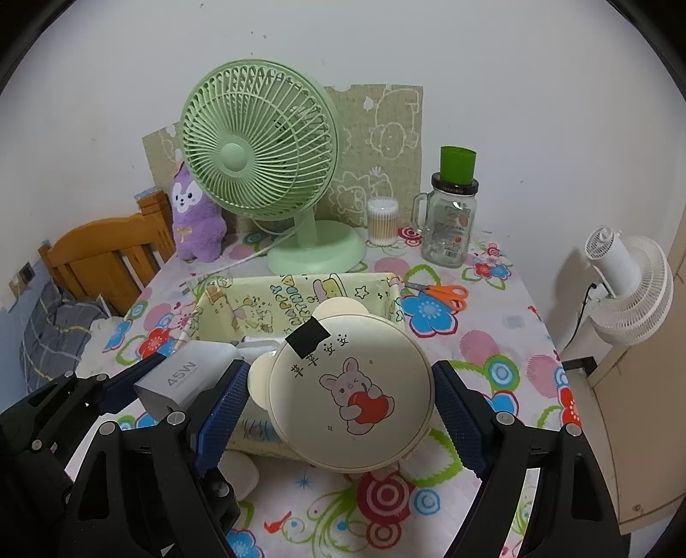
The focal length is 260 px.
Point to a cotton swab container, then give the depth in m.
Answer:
(382, 220), 0.430 m

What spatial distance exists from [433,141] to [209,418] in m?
0.505

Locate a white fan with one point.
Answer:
(630, 291)

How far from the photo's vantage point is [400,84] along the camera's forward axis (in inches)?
13.30

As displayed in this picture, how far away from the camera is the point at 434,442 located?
21.1 cm

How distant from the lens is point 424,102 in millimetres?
356

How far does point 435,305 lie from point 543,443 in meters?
0.298

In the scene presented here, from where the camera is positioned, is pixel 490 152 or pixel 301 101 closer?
pixel 301 101

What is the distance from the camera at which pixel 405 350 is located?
0.376 ft

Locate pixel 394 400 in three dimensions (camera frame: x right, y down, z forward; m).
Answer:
(0.022, 0.044, 0.102)

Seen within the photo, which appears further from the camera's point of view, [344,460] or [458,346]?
[458,346]

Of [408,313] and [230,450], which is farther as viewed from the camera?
[408,313]

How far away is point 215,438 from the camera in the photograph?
0.238ft

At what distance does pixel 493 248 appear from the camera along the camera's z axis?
0.439 metres

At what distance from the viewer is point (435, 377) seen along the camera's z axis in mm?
106

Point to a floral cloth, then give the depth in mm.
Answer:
(492,344), 287 mm

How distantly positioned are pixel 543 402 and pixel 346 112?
52.0 cm

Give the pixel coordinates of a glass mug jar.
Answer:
(450, 227)

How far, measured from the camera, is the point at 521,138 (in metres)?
0.360

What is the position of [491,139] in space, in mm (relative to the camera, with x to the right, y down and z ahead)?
(284, -291, 378)

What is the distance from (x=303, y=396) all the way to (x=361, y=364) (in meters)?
0.029
